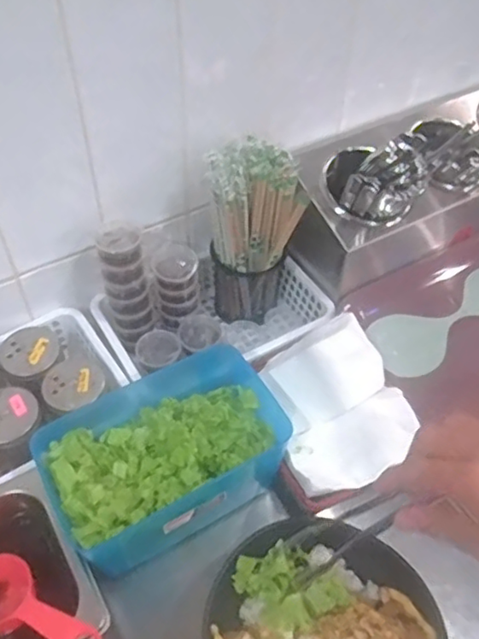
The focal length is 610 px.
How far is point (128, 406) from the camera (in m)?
0.53
